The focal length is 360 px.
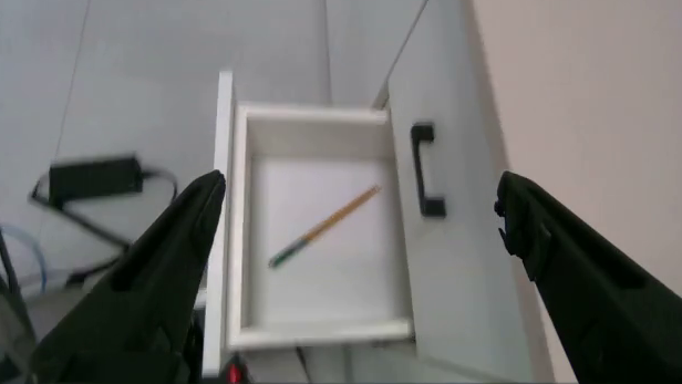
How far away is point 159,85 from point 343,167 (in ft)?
2.300

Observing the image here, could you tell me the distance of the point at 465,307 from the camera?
1.040ft

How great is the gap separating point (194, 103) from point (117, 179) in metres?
0.288

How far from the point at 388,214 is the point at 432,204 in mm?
278

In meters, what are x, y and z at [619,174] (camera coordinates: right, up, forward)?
(0.180, 0.011, 0.231)

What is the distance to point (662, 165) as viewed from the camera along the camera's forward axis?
0.789ft

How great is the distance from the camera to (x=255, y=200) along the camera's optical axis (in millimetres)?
606

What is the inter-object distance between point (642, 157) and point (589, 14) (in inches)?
4.71

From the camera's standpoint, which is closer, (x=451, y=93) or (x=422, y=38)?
(x=451, y=93)

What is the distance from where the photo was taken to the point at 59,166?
90.6 centimetres

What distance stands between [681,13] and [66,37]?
4.495 ft

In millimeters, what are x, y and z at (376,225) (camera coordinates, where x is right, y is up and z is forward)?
(60, -58, 617)

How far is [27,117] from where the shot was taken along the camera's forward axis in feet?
3.193

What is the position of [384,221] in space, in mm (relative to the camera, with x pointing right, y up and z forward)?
(74, -52, 619)

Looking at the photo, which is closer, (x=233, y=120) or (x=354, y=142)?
(x=233, y=120)

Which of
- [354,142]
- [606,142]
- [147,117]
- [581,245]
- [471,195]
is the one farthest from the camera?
[147,117]

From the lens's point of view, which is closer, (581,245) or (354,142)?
(581,245)

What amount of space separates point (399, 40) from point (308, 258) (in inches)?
14.06

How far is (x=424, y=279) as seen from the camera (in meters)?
0.400

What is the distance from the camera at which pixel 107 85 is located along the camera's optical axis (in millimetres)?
1015

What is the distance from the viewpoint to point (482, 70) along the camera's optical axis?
0.256m

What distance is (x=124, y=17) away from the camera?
3.553 ft

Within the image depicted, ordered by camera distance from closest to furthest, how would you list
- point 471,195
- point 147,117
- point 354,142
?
point 471,195 → point 354,142 → point 147,117
